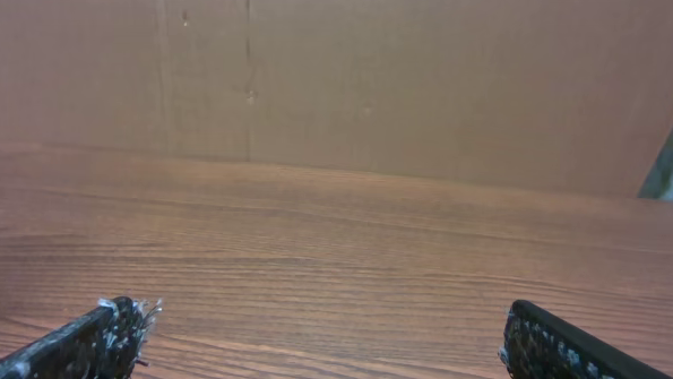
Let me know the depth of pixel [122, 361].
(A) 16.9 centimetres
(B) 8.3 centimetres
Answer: B
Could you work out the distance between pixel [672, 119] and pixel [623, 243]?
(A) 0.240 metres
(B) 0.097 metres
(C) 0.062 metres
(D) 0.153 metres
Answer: A
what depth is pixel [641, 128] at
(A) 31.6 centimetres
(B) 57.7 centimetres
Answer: B
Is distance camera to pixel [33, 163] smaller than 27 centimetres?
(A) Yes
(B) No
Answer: B
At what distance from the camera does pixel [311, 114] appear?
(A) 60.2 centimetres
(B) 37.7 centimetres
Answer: A
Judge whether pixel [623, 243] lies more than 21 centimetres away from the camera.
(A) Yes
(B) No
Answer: A
